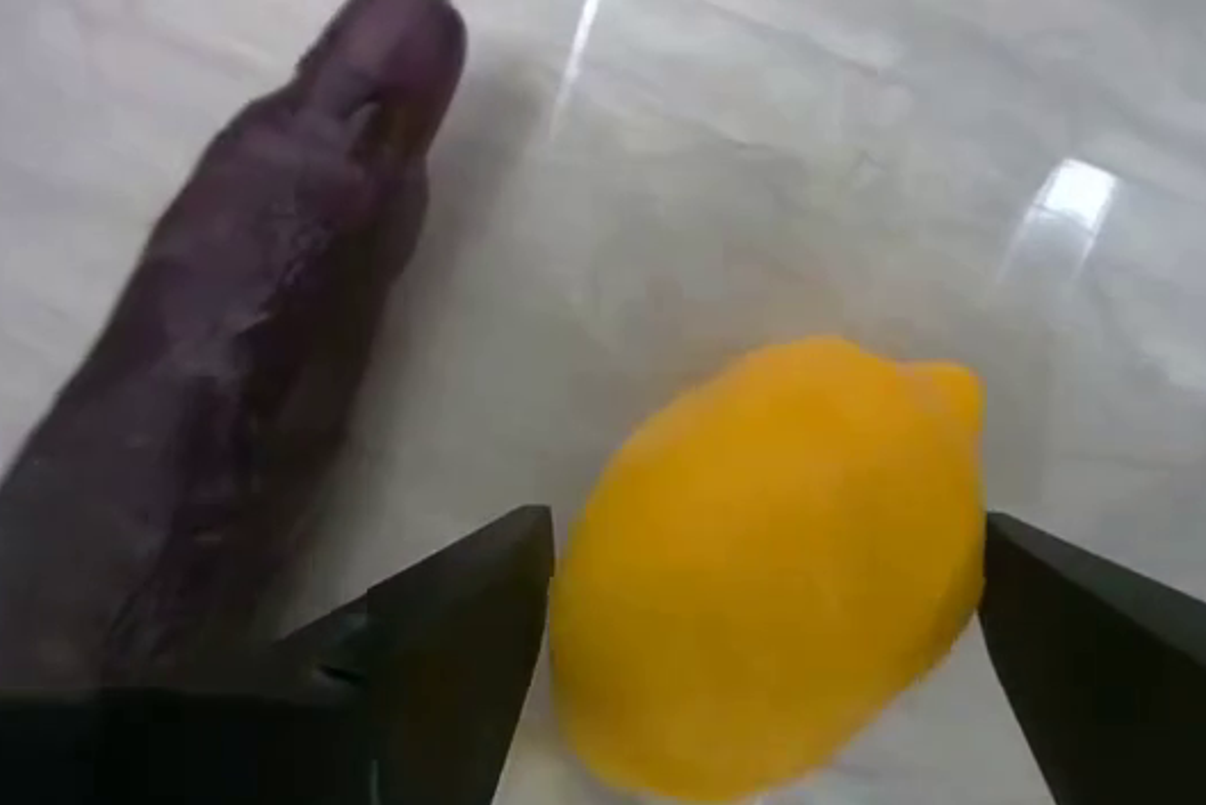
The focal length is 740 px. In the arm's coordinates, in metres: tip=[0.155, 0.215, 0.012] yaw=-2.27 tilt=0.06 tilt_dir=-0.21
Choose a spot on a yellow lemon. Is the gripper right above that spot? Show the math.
Yellow lemon: pixel (767, 564)
Where the gripper would land: (767, 534)
Gap right in the picture ≈ -0.001 m
Gap up in the picture ≈ 0.004 m
Picture right, in the arm's axes = (cos(yaw), sin(yaw)) = (cos(-2.27), sin(-2.27)) = (-0.644, -0.765)
Picture up, in the arm's axes = (-sin(yaw), cos(yaw)) = (0.765, -0.644)
Move = gap right × picture right + gap up × picture up = -0.001 × (-0.644, -0.765) + 0.004 × (0.765, -0.644) = (0.004, -0.002) m
Target = tip + move = (0.155, 0.215) + (0.004, -0.002) = (0.159, 0.213) m
Distance to move = √(0.004² + (-0.002)²) = 0.004 m
Lined up (within 0.02 m)? 0.004 < 0.02, so yes
